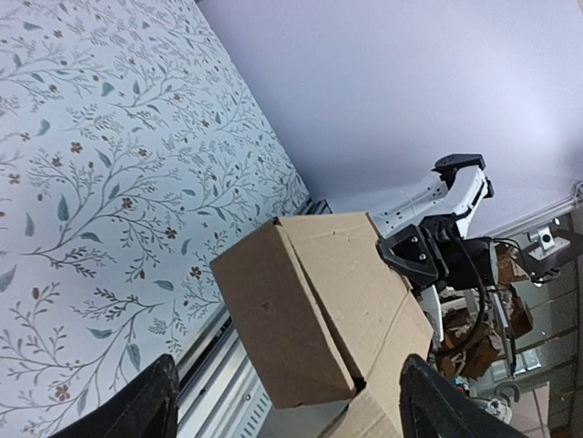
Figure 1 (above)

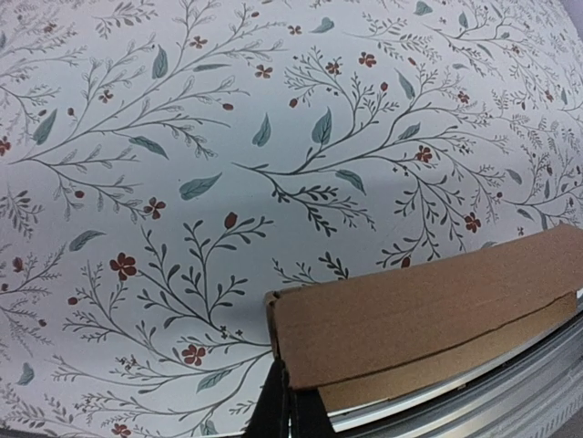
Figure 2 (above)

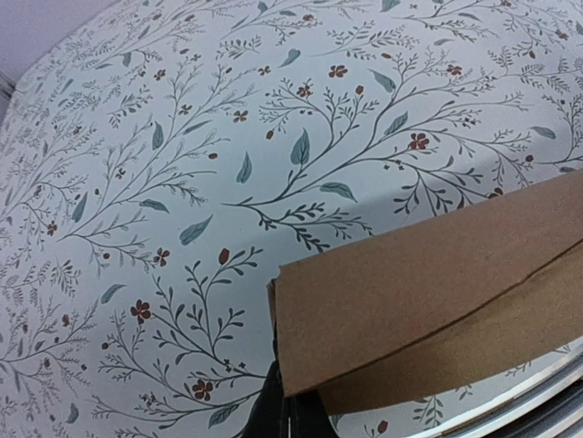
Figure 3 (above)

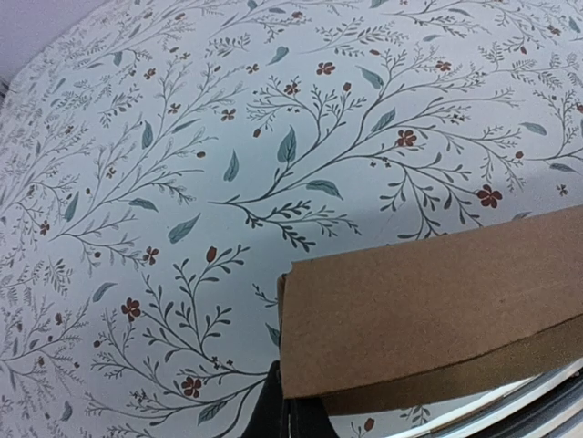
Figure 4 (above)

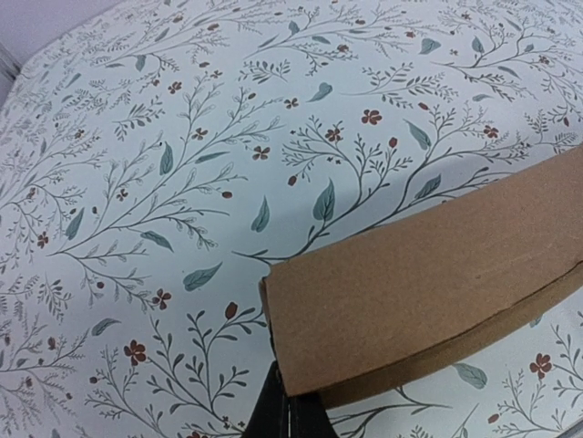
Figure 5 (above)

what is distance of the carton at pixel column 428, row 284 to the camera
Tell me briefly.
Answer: Depth: 84 mm.
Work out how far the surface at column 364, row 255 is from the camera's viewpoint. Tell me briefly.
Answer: I'd say 102 mm.
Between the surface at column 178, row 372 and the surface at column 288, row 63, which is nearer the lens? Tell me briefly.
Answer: Going with the surface at column 178, row 372.
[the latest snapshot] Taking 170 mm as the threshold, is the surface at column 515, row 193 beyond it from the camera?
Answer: No
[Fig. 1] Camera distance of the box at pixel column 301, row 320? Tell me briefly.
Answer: 138 mm, roughly.
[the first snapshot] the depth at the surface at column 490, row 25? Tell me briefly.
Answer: It's roughly 554 mm from the lens.
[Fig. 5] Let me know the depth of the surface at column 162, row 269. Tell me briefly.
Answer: Looks like 213 mm.
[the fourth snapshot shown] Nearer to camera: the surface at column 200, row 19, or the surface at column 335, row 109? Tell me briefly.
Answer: Pretty sure it's the surface at column 335, row 109.
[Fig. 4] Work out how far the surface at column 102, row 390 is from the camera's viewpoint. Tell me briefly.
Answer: About 198 mm from the camera.
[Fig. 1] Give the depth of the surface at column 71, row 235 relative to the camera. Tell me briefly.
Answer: Roughly 274 mm.
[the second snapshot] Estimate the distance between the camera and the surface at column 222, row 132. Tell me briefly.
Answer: It's 216 mm away.
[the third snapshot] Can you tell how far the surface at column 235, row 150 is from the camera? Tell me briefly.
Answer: I'd estimate 243 mm.
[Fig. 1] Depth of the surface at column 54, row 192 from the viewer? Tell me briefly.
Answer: The depth is 271 mm.
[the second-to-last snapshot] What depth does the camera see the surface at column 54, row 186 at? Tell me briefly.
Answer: About 284 mm from the camera.
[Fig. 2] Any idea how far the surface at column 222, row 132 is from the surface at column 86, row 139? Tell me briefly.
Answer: Roughly 108 mm in a straight line.
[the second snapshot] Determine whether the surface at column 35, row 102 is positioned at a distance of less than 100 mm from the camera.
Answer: No
